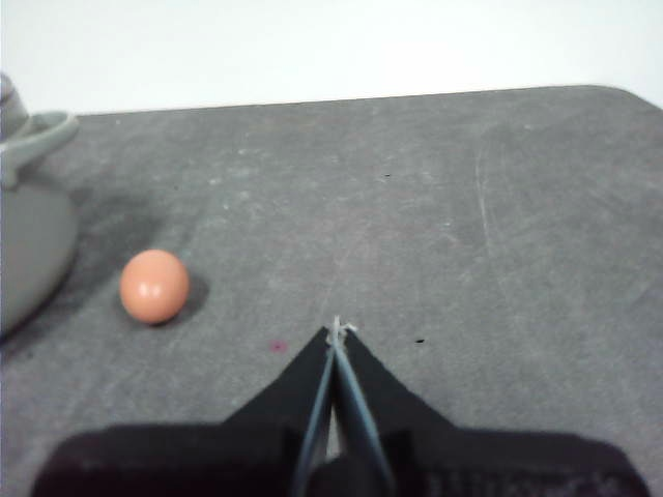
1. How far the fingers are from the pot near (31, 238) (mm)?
259
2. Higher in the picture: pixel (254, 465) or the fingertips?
the fingertips
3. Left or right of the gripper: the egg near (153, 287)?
left
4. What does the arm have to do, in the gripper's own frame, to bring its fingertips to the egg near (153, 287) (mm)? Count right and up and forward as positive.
(-118, -59, 154)
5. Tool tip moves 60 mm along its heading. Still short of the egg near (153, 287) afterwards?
yes
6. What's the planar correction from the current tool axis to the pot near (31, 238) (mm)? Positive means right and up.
(-196, -31)
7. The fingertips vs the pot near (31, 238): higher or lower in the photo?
lower
